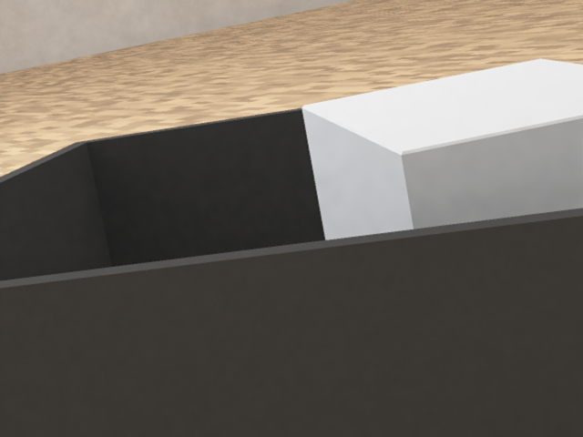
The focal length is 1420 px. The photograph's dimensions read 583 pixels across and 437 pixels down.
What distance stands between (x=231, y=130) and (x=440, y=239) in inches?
12.65

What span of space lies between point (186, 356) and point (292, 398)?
29mm

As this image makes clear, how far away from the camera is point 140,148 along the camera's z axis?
0.656 metres

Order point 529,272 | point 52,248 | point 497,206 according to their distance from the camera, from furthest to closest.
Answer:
1. point 52,248
2. point 497,206
3. point 529,272

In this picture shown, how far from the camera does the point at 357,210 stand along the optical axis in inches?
18.29

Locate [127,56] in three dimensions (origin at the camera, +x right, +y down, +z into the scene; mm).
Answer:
(-318, -313, 2745)

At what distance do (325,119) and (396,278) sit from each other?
162 millimetres

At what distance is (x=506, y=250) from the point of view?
1.078 ft

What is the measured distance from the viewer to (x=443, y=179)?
0.384 meters

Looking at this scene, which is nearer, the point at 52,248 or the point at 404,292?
the point at 404,292

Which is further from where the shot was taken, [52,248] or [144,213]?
[144,213]

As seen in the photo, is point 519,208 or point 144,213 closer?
point 519,208

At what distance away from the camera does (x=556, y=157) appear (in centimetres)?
38.9

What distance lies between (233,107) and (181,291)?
1.098m

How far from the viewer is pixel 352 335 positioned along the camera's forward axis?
1.122ft

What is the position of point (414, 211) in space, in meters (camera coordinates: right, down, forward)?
(0.033, -0.002, 0.385)

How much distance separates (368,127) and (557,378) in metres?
0.134

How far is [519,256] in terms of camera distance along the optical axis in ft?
1.077

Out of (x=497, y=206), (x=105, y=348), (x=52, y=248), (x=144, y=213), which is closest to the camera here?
(x=105, y=348)

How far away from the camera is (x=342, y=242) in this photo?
1.118 feet

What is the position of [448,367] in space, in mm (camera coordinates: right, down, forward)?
(37, 35, 338)

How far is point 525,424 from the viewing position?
1.105 ft

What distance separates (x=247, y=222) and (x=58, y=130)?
0.918 metres
